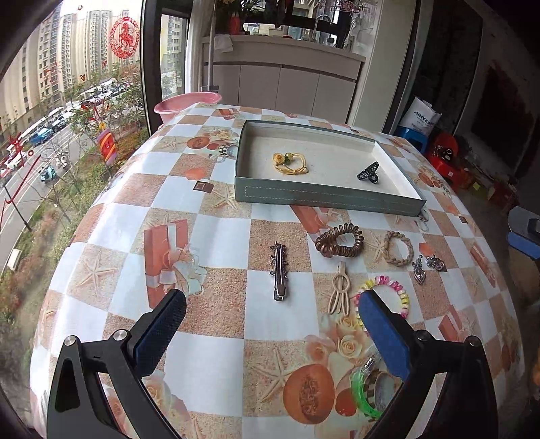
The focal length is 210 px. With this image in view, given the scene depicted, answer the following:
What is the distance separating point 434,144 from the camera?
1418mm

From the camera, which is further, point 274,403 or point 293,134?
point 293,134

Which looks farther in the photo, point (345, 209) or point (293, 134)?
point (293, 134)

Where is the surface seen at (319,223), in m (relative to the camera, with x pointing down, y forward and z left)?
(-0.010, 0.248, -0.057)

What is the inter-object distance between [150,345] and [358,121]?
169.5 centimetres

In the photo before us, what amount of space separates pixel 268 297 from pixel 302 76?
5.160 feet

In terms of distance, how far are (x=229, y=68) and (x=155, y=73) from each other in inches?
22.94

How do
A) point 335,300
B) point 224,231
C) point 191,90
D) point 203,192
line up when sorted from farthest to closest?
point 191,90
point 203,192
point 224,231
point 335,300

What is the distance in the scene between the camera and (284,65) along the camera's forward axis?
113.6 centimetres

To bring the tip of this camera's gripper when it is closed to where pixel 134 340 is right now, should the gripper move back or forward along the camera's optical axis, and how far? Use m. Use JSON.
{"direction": "back", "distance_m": 0.070}

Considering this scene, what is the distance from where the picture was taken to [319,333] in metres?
0.160

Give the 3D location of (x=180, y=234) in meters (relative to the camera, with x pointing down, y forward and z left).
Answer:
(0.004, 0.206, 0.098)

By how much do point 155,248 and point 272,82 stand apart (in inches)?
60.43

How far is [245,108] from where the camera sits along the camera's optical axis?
20.57 inches

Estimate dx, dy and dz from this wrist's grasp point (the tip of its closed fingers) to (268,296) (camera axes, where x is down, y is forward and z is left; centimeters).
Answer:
(2.3, 4.8, 0.3)

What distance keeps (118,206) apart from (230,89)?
4.898ft

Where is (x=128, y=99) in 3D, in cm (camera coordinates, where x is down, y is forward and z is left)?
(-68.3, 72.8, 74.8)

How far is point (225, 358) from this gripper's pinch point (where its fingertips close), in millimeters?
74

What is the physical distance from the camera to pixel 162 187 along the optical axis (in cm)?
24.6

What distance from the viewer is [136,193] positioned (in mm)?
230

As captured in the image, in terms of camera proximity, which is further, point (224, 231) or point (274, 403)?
point (224, 231)

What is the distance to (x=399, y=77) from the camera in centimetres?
98.4

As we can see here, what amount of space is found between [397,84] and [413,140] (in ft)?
1.833

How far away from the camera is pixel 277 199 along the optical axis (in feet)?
0.826

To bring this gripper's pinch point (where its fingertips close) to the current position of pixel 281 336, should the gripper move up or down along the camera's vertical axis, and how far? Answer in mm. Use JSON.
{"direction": "down", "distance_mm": 52}

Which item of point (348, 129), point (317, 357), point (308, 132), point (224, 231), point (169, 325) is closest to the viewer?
point (169, 325)

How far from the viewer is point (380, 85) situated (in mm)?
1071
